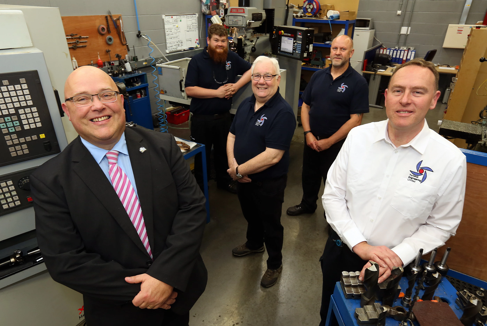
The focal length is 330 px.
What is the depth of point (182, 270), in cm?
104.7
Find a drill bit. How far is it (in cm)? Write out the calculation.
Position in the image: (412, 279)
Opposite edges: (405, 306), (421, 248)
Size in pixels = √((421 − 405)² + (306 − 248)²) = 60 px
Physical size ≈ 16.5 cm
Depth = focal length × physical size / size in pixels = 330 × 16.5 / 60 = 90.8 cm
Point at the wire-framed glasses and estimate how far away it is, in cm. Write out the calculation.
Position in the image: (89, 98)
Opposite edges: (65, 100), (119, 93)
Size in pixels = √((119 − 65)² + (100 − 93)²) = 54 px
Physical size ≈ 16.2 cm
Depth = focal length × physical size / size in pixels = 330 × 16.2 / 54 = 99.0 cm
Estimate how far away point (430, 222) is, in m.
1.04
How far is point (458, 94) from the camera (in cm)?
248.5
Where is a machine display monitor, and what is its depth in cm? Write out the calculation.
Position in the image: (292, 42)
Opposite edges: (270, 39), (312, 44)
Size in pixels = √((312 − 270)² + (44 − 39)²) = 42 px
Physical size ≈ 30.2 cm
Depth = focal length × physical size / size in pixels = 330 × 30.2 / 42 = 237.3 cm
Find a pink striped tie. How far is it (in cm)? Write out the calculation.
Position in the image: (127, 197)
Opposite edges: (109, 151), (152, 257)
Size in pixels = √((152 − 109)² + (257 − 151)²) = 114 px
Physical size ≈ 35.3 cm
Depth = focal length × physical size / size in pixels = 330 × 35.3 / 114 = 102.2 cm
